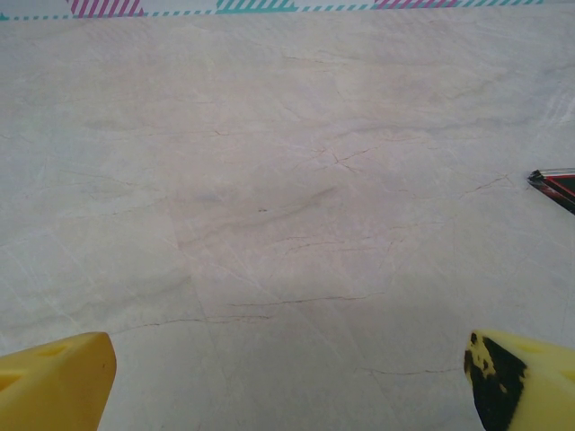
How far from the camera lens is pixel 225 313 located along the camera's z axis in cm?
16.6

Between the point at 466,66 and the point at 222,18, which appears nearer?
the point at 466,66

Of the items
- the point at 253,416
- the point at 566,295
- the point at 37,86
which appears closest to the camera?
the point at 253,416

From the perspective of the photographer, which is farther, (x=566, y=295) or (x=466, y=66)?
(x=466, y=66)

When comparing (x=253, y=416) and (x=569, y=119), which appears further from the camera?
(x=569, y=119)

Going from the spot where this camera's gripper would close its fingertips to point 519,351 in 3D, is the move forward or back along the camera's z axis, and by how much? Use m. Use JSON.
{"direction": "back", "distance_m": 0.017}

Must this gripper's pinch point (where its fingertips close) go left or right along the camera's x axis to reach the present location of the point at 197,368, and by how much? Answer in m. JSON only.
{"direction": "left", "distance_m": 0.039}

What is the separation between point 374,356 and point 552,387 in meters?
0.09

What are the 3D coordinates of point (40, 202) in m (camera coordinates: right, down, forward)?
(-0.151, -0.009, 0.217)

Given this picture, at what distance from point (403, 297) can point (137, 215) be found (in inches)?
6.01

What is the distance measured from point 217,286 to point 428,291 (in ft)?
0.33

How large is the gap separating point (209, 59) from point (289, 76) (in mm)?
79

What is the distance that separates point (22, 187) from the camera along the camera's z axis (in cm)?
22.7

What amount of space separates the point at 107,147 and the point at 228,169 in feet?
0.30

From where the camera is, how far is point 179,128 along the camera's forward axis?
9.97 inches

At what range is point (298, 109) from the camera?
25.8 cm

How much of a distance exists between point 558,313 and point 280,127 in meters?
0.19

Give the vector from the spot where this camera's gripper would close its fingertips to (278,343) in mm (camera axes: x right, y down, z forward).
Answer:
(-3, 21, 63)

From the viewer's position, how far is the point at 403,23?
0.33 metres

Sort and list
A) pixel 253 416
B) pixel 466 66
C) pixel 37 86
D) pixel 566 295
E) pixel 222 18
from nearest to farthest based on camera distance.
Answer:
pixel 253 416 → pixel 566 295 → pixel 466 66 → pixel 37 86 → pixel 222 18

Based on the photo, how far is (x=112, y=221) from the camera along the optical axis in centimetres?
20.4

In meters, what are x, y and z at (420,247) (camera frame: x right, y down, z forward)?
(0.071, 0.016, 0.181)

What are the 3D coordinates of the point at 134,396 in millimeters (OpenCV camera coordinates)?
(-62, 75, 146)

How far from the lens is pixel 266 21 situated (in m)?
0.35

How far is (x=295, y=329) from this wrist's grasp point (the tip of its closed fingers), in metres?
0.07

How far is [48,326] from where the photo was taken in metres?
0.17

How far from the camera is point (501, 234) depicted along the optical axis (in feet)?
0.60
